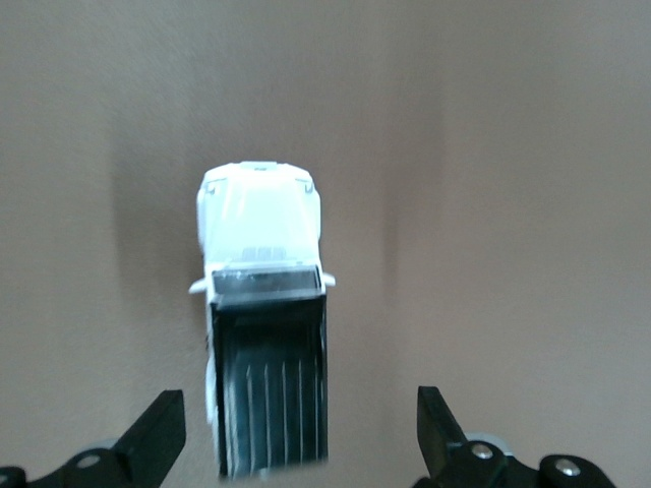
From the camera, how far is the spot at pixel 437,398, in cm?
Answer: 13.7 centimeters
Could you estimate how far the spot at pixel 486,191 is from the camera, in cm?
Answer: 20.8 centimeters
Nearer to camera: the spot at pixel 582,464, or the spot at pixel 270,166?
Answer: The spot at pixel 582,464
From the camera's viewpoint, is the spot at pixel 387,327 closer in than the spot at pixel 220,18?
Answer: No
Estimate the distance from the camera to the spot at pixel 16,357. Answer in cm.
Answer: 16.4 centimeters
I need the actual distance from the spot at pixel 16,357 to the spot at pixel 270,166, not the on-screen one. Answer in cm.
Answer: 13.3 centimeters
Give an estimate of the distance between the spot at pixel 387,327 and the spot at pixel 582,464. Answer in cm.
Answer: 11.4 centimeters
